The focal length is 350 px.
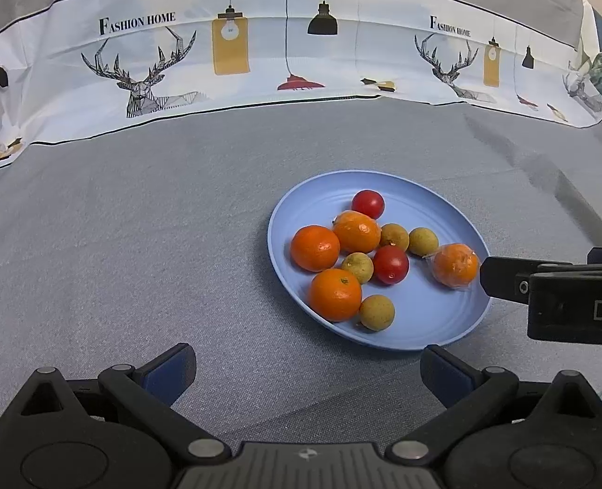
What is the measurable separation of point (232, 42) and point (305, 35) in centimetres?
13.3

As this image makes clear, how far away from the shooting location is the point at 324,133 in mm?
443

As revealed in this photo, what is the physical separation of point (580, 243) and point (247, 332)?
1.458ft

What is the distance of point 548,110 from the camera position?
72.9 centimetres

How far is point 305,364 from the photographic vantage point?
0.23 meters

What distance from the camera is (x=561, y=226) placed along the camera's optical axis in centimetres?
38.2

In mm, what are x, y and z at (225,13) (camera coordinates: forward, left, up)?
(485, 130, 394)

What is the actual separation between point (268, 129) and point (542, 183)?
0.42 m

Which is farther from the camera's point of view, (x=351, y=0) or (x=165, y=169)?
(x=351, y=0)

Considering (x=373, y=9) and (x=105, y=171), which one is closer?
(x=105, y=171)

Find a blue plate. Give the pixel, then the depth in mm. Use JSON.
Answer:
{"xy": [437, 330], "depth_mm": 254}

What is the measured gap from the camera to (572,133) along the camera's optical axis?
0.66m

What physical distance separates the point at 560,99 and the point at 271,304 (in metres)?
1.11

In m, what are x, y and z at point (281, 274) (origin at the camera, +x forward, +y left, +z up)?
(0.257, 0.015, -0.022)

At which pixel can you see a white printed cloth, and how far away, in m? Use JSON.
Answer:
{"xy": [245, 54], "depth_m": 0.540}

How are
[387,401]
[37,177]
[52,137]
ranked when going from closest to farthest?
[387,401], [37,177], [52,137]

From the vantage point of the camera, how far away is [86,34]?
0.40 m

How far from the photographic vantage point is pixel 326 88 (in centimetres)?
54.0

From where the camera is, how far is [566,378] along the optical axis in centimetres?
7.1
